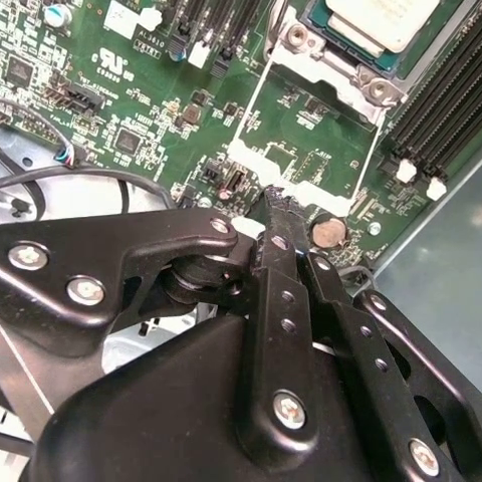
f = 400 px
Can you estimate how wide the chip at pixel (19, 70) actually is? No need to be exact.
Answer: 1 centimetre.
